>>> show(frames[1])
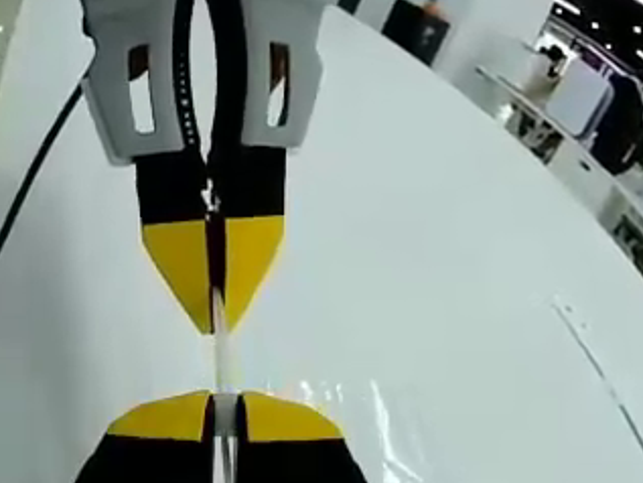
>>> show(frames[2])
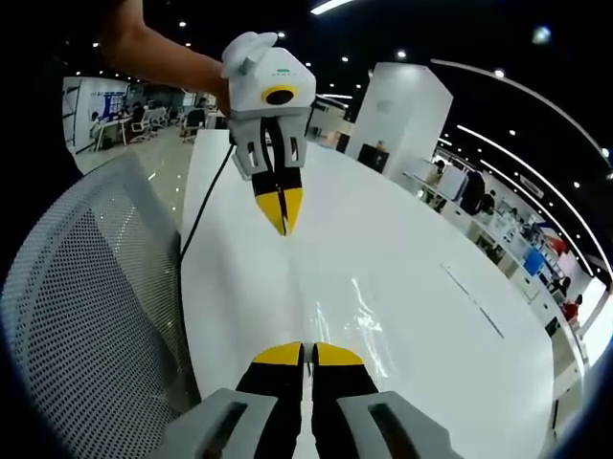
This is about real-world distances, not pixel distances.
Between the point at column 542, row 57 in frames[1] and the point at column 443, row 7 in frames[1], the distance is 0.697 m.
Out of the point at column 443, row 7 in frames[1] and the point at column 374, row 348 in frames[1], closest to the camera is the point at column 374, row 348 in frames[1].
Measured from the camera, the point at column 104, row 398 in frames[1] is 0.190 m away.
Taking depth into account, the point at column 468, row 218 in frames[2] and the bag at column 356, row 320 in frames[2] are 2.277 m apart.
